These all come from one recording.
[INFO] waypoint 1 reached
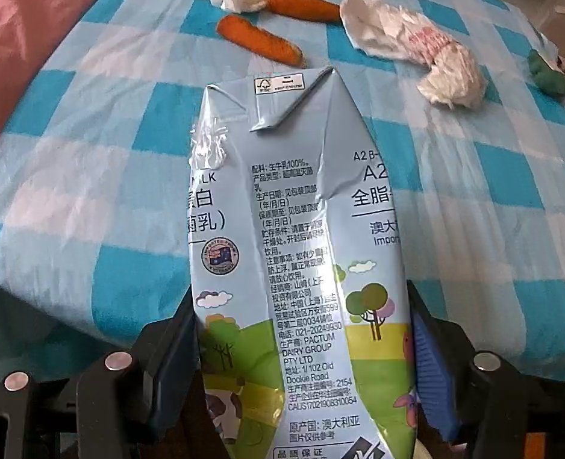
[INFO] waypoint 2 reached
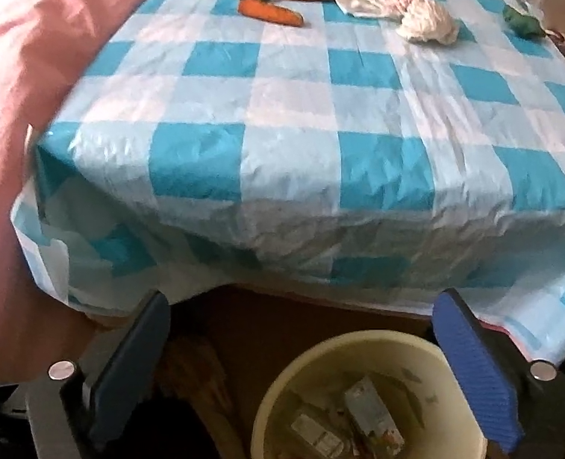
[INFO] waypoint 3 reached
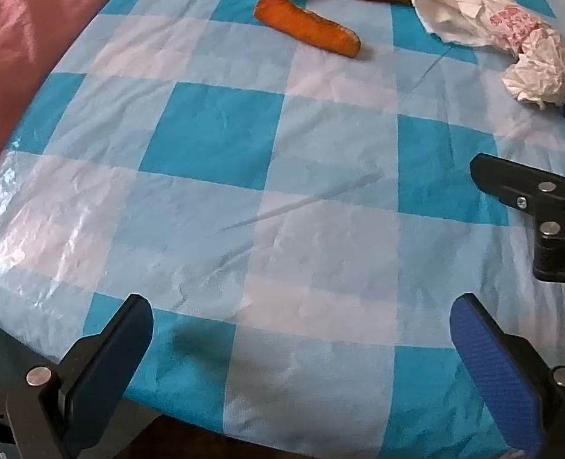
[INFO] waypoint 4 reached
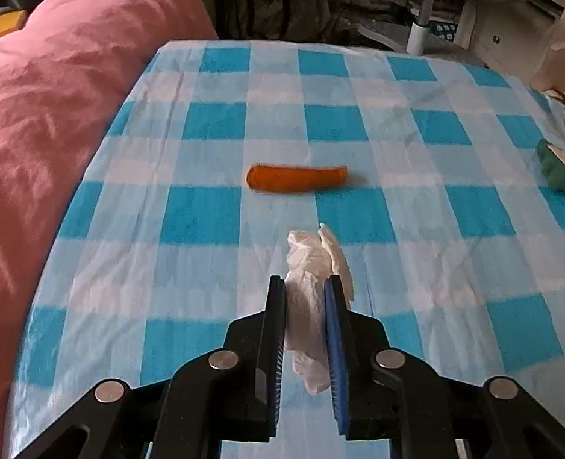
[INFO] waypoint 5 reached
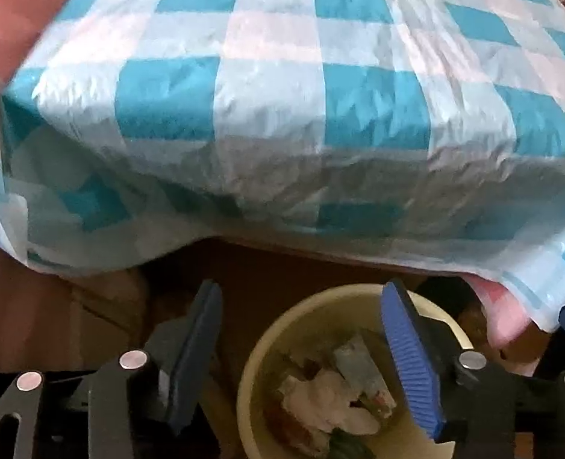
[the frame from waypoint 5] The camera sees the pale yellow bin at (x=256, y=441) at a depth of 267 millimeters.
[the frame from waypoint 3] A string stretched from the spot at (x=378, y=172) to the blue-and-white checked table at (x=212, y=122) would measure 79 millimeters.
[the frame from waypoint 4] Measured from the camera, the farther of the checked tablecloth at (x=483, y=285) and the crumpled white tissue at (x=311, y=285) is the checked tablecloth.
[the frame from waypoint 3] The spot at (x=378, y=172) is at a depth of 157 millimeters.
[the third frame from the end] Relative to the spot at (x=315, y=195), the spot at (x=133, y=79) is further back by 23 millimeters.
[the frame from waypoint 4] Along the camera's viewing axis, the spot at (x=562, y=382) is 188 millimeters out.
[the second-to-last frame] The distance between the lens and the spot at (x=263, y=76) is 377 millimeters.
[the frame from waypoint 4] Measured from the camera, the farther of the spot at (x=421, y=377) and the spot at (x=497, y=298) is the spot at (x=497, y=298).
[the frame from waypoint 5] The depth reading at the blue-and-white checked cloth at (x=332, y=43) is 203 millimeters.
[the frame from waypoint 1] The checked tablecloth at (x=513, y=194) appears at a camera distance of 227 millimeters.
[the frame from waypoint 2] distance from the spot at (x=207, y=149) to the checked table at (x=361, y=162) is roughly 90 millimeters
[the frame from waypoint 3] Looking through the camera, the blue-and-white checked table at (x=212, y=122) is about 164 millimeters away.
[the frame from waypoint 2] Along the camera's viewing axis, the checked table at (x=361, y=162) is 209 millimeters out.
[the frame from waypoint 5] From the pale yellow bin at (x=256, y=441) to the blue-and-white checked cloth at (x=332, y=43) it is 296 millimeters.
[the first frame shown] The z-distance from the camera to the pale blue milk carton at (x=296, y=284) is 101 millimeters.
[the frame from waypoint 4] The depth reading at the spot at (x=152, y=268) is 236 millimeters.
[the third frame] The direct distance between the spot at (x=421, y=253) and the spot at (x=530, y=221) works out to 64 millimeters.
